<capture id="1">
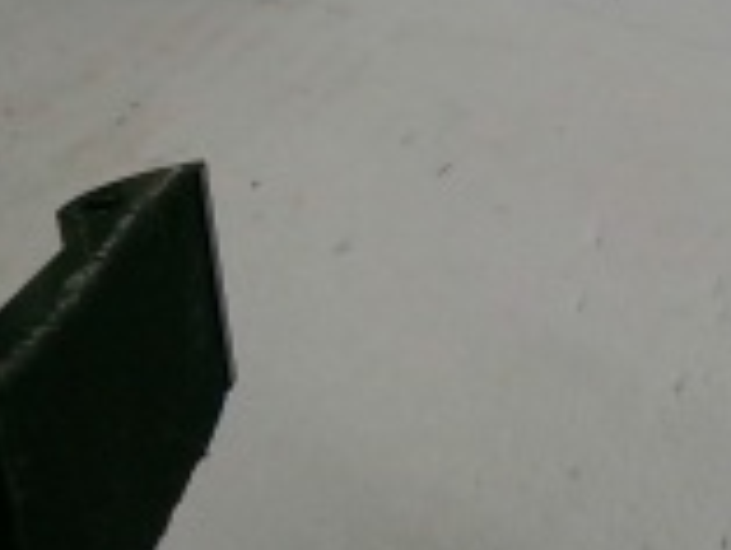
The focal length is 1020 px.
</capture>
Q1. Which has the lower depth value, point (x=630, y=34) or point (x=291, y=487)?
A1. Between point (x=630, y=34) and point (x=291, y=487), the one that comes first in depth is point (x=291, y=487).

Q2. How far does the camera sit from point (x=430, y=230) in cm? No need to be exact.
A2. Point (x=430, y=230) has a depth from the camera of 23 cm.

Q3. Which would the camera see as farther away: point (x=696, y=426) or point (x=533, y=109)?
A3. Of point (x=696, y=426) and point (x=533, y=109), the more distant from the viewpoint is point (x=533, y=109).

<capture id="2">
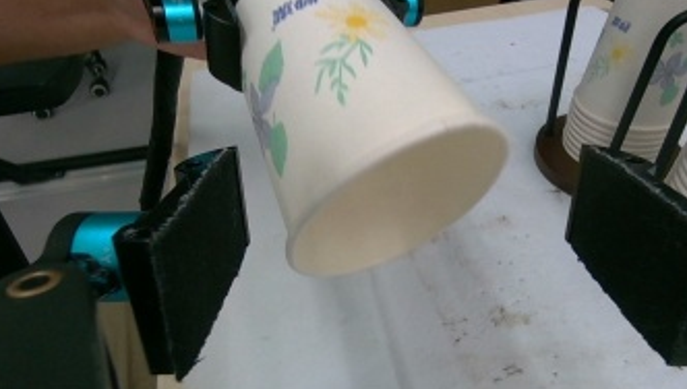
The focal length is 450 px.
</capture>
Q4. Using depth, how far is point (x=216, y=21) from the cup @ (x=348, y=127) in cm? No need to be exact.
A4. Point (x=216, y=21) and the cup @ (x=348, y=127) are 6 cm apart.

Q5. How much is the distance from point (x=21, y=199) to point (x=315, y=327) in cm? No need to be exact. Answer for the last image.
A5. As the crow flies, point (x=21, y=199) to point (x=315, y=327) is 149 cm.

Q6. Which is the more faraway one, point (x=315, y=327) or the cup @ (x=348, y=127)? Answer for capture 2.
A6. Of point (x=315, y=327) and the cup @ (x=348, y=127), the one sitting further away is point (x=315, y=327).

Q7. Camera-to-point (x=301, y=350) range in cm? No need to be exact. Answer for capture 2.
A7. Point (x=301, y=350) is at a depth of 24 cm.

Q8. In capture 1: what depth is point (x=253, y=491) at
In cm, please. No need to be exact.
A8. The estimated depth of point (x=253, y=491) from the camera is 19 cm.

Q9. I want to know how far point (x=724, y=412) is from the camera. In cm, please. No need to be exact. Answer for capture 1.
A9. The z-distance from the camera to point (x=724, y=412) is 18 cm.

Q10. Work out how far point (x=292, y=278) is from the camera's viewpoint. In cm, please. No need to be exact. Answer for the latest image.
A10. The camera sees point (x=292, y=278) at a depth of 28 cm.

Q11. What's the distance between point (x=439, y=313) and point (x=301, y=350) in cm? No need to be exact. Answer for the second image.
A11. Point (x=301, y=350) lies at a distance from point (x=439, y=313) of about 8 cm.

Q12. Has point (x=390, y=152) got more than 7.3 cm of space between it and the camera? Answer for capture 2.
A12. yes

